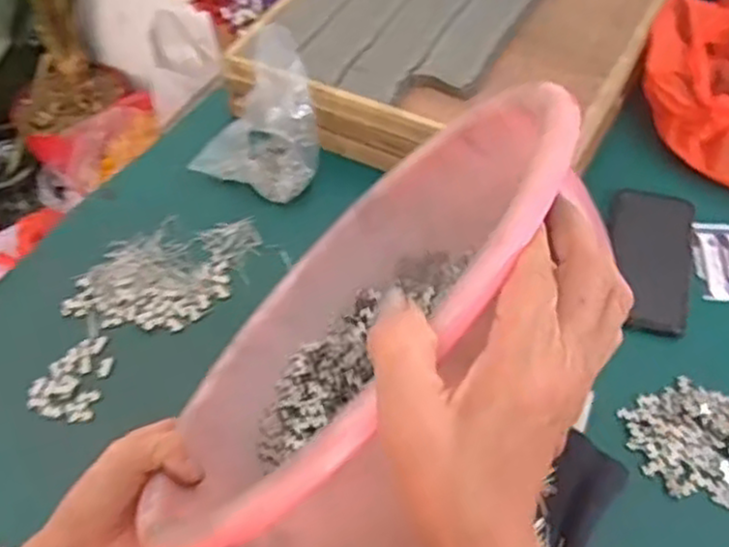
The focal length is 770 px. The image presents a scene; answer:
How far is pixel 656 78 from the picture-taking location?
2.629 feet

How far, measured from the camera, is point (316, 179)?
0.826 metres

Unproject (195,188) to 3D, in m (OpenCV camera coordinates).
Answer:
(-0.182, -0.091, 0.828)

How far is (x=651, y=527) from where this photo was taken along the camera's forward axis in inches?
23.17

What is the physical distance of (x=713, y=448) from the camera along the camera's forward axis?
0.617m

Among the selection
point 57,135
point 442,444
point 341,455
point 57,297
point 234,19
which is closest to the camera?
point 442,444

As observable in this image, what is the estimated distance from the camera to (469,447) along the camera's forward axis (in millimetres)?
274

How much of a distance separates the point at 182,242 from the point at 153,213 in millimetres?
54

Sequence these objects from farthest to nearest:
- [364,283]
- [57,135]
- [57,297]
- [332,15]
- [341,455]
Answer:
[57,135] → [332,15] → [57,297] → [364,283] → [341,455]

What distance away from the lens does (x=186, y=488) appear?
484 mm

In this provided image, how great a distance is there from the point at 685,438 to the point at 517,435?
41.0cm

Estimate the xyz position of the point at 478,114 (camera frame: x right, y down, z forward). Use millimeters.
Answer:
(78, -110, 529)

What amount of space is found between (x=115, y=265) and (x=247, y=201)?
15.0 cm

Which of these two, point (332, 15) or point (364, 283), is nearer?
point (364, 283)

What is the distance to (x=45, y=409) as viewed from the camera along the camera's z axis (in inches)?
26.54

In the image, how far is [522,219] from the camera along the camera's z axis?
0.321 metres

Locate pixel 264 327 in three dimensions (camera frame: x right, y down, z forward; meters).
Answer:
(-0.080, 0.043, 0.610)

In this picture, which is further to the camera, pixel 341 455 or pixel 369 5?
pixel 369 5

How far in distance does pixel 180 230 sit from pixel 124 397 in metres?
0.197

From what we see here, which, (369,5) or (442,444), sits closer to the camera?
(442,444)

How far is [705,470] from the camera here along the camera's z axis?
24.01 inches

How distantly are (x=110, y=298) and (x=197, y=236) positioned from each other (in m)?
0.108
